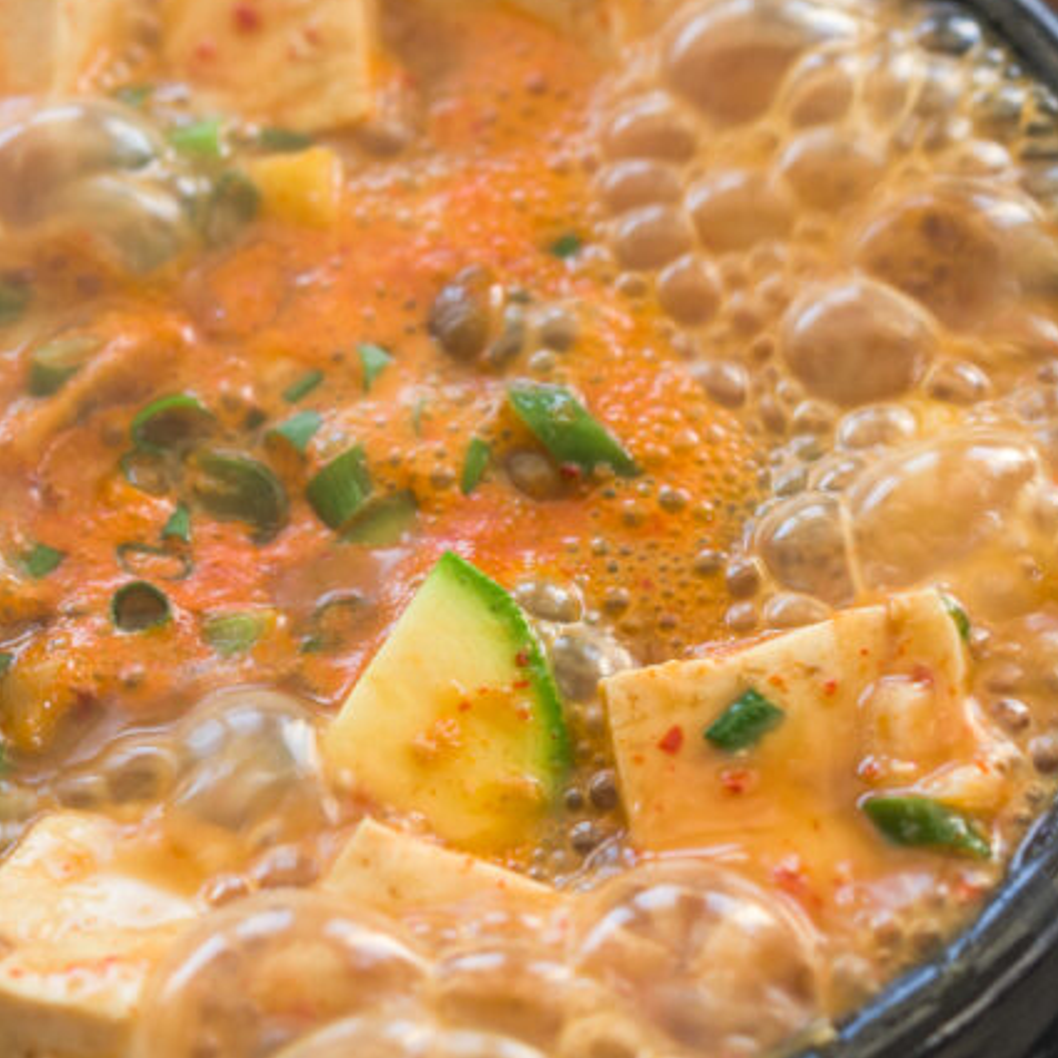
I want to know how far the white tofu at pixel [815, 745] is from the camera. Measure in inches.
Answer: ~15.7 inches
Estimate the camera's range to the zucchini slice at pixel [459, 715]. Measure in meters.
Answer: ~0.399 meters
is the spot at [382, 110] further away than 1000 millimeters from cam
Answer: no
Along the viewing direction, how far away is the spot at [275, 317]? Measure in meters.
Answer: ~0.446 meters
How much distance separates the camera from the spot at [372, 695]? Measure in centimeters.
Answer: ~40.0 centimeters
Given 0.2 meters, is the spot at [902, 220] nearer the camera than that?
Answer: no
